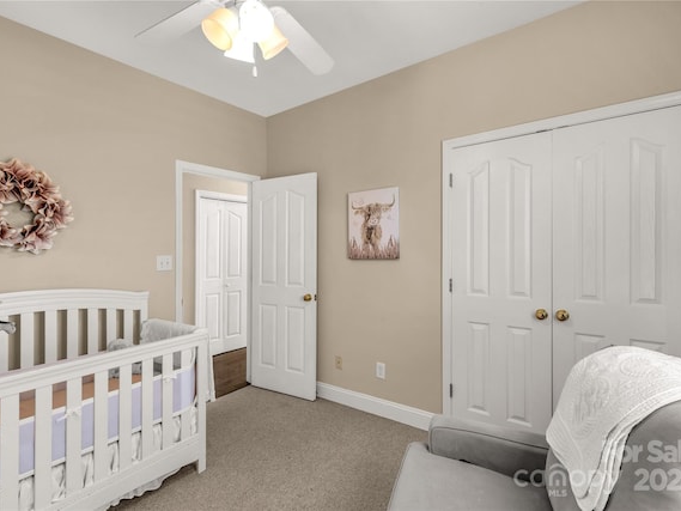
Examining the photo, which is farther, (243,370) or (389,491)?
(243,370)

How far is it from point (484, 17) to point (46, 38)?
2578 millimetres

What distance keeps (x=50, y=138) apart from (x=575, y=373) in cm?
292

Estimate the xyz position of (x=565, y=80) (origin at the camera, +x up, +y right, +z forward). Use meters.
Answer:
(0.97, 1.25, 2.00)

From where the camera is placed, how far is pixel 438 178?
2454 millimetres

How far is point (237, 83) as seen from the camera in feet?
9.20

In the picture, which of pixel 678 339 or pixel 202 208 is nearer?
pixel 678 339

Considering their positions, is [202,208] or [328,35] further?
[202,208]

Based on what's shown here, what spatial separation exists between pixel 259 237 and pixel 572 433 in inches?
110

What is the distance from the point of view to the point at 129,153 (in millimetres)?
2557

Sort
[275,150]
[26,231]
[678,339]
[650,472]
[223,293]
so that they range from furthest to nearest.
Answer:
[223,293] > [275,150] > [26,231] > [678,339] > [650,472]

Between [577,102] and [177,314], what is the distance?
9.88 ft

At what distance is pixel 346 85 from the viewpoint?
285 cm

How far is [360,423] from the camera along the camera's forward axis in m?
2.62

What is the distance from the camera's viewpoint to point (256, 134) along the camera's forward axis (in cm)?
341

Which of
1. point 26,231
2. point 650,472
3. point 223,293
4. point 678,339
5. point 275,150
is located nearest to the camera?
point 650,472

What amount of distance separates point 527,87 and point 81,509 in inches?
122

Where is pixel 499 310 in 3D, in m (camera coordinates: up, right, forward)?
(-0.34, 0.98, 2.21)

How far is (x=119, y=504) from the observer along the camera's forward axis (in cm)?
178

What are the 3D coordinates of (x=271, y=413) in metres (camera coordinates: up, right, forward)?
(-1.22, -0.53, 2.78)

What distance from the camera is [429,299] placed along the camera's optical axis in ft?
8.23

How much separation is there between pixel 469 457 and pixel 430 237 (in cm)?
145

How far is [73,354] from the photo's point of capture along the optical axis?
2.20 meters
